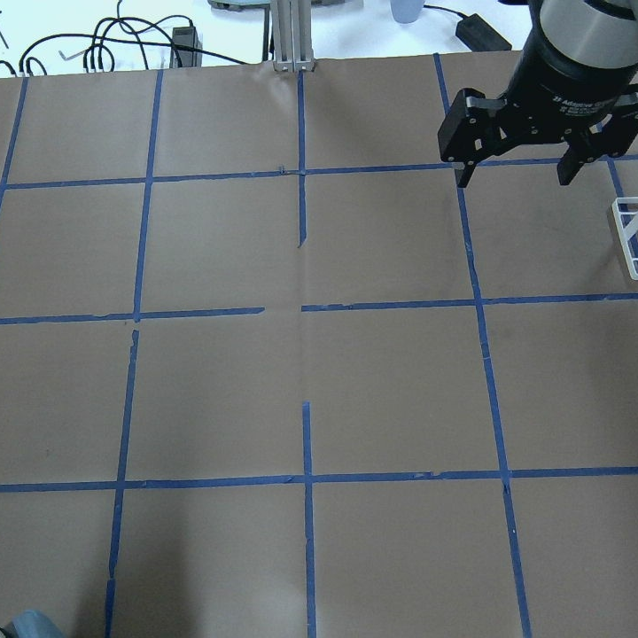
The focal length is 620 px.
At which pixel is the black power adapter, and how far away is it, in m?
(472, 30), 1.170 m
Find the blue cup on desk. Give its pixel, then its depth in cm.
(402, 11), 119.5 cm
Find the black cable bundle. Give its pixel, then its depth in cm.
(104, 38), 118.8 cm
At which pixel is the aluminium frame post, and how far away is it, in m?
(292, 43), 1.010 m
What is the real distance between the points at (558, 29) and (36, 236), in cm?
80.4
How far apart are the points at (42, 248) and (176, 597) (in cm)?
54.6
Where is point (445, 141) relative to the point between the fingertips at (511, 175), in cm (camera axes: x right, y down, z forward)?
-7.2, -1.8, -4.8
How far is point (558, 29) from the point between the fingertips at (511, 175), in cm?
18.9
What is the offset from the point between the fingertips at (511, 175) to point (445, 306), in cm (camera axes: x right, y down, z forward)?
1.7, 11.2, 30.9
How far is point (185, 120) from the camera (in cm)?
104.0
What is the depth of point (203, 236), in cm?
94.5
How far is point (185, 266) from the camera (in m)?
0.925
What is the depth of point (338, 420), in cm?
81.4
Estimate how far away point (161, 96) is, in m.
1.065
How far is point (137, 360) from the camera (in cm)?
86.4
